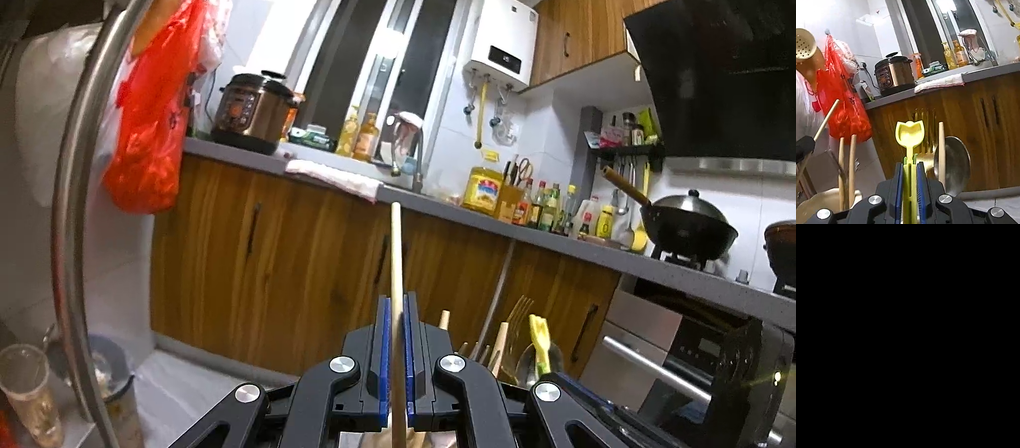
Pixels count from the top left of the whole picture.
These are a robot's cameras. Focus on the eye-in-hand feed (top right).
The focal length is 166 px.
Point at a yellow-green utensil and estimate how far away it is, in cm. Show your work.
Pixel: (909, 136)
Edge pixels: (896, 139), (923, 139)
Apparent size = 923 - 896 = 27 px
Real size ~ 2.5 cm
Distance = focal length * real size / apparent size = 166 * 2.5 / 27 = 15.4 cm
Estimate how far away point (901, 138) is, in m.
0.149
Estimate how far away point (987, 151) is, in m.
0.827
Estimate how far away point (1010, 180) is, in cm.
80.1
